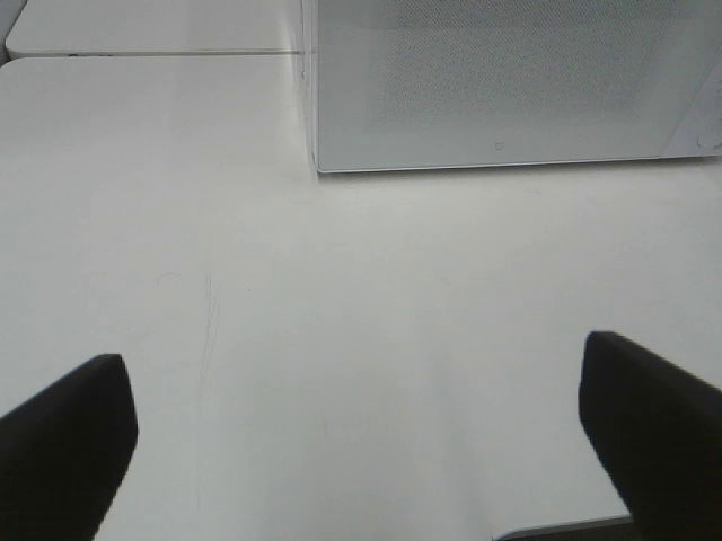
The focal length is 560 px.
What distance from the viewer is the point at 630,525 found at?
35.4 cm

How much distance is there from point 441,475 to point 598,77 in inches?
13.92

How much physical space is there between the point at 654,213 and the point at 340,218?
302mm

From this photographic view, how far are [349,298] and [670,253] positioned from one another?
295 millimetres

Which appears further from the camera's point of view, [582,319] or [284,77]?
[284,77]

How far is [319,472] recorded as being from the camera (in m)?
0.360

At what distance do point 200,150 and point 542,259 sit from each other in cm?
34.9

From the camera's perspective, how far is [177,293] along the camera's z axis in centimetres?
44.7

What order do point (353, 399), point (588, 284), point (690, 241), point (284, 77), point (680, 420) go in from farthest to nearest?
point (284, 77) → point (690, 241) → point (588, 284) → point (353, 399) → point (680, 420)

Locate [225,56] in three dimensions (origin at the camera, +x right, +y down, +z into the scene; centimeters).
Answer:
(-16.4, -23.3, 68.9)

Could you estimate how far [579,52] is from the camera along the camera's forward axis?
463 millimetres

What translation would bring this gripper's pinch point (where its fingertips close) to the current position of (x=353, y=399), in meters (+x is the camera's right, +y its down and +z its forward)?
(-0.003, 0.077, 0.274)

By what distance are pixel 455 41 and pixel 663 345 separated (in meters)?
0.288

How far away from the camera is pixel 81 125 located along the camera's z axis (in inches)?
22.94

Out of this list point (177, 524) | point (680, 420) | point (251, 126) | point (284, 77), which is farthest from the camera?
point (284, 77)

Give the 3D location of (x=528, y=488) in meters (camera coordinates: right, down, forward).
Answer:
(0.109, 0.156, 0.362)

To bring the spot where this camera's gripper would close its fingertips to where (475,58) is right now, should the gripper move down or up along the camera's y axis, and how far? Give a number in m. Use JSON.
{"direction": "up", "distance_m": 0.184}

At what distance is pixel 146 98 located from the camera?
622 mm

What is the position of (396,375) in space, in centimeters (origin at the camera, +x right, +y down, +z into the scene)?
(2.8, 9.6, 40.9)

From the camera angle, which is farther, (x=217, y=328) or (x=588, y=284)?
(x=588, y=284)

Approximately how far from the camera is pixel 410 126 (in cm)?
49.5

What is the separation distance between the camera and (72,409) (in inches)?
3.84

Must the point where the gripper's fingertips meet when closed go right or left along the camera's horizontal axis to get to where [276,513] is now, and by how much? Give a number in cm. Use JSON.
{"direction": "left", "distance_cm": 5.0}

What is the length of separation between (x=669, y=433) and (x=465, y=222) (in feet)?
1.416

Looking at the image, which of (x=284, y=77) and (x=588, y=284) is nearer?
(x=588, y=284)

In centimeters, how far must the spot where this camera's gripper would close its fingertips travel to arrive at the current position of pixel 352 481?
26.4

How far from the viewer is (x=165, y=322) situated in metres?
0.429
